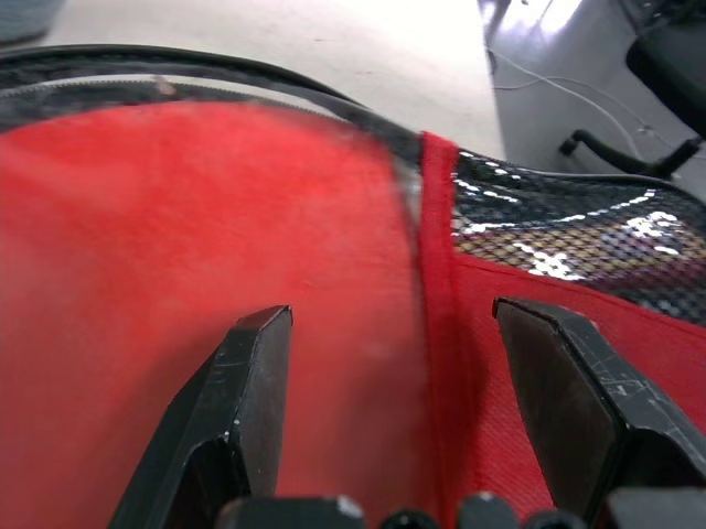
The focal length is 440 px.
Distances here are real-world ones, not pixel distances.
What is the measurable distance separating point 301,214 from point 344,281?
0.025m

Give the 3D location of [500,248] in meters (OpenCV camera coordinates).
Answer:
(0.044, -0.006, 0.131)

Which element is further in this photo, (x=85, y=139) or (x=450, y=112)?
(x=450, y=112)

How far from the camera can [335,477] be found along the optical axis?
0.094 metres

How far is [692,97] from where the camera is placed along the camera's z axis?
0.822 metres

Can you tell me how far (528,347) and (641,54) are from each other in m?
1.045

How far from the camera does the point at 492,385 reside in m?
0.109

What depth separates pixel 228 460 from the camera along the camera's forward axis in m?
0.062

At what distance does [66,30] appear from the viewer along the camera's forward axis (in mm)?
163

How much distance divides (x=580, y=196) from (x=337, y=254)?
3.42 inches

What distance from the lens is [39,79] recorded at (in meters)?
0.121

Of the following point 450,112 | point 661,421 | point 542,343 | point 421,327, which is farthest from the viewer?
point 450,112

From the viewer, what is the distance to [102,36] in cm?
16.6

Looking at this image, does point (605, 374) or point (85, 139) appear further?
point (85, 139)

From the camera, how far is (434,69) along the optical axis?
0.209 m

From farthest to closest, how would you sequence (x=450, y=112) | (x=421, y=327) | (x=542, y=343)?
(x=450, y=112) > (x=421, y=327) > (x=542, y=343)

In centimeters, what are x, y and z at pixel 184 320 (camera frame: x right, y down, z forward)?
(-4.1, 1.3, 10.6)

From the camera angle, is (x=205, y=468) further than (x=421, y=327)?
No

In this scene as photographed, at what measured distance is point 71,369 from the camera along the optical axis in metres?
0.094

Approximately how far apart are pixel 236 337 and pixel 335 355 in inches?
1.33

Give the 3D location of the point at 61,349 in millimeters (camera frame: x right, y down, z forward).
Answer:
(-65, 18, 96)

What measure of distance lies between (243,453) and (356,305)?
0.196 ft

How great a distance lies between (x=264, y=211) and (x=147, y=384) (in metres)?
0.056
